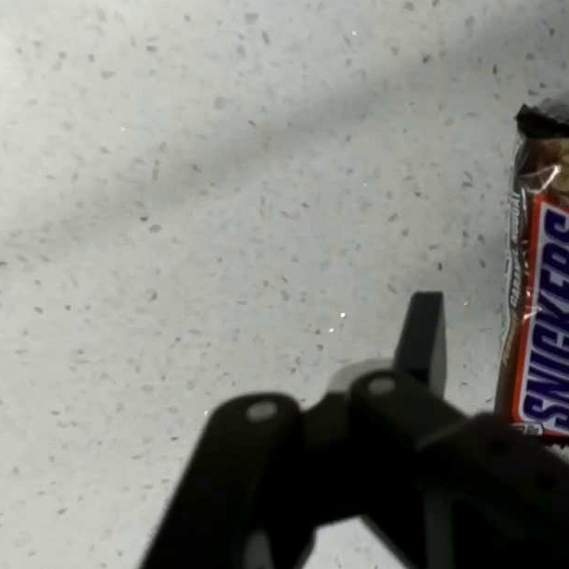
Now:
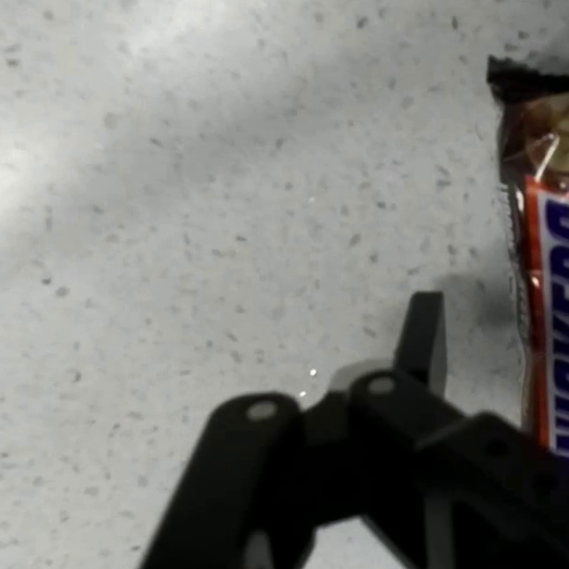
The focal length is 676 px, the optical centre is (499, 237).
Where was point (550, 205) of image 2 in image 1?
[549, 213]
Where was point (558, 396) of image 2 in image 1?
[533, 351]
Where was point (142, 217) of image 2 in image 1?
[230, 179]
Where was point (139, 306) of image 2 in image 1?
[215, 247]
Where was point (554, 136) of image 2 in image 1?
[558, 165]
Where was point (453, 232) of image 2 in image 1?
[469, 221]
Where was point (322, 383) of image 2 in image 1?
[349, 324]
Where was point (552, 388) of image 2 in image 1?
[530, 345]
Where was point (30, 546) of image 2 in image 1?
[86, 429]
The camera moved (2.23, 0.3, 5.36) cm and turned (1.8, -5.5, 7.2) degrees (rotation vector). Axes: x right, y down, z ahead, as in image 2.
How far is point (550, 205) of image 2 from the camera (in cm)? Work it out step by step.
In image 1: (549, 213)
Lens distortion: small
Without the rotation = (549, 213) rotated by (-1.8, 5.5, -7.2) degrees = (613, 224)
Parallax in x = 613 - 550 = 63 px
Pixels from centre = 613 - 499 = 114 px
Depth = (focal length · move right - pixels from centre · move ahead) / parallax = (676 · 2.23 - 114 · 5.36) / 63 = (1507.48 - 611.04) / 63 = 896.44 / 63 = 14.2 cm
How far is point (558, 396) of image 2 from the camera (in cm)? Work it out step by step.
In image 1: (533, 351)
Lens distortion: small
Without the rotation = (533, 351) rotated by (-1.8, 5.5, -7.2) degrees = (614, 365)
Parallax in x = 614 - 558 = 56 px
Pixels from centre = 614 - 499 = 115 px
Depth = (focal length · move right - pixels from centre · move ahead) / parallax = (676 · 2.23 - 115 · 5.36) / 56 = (1507.48 - 616.4) / 56 = 891.08 / 56 = 15.9 cm
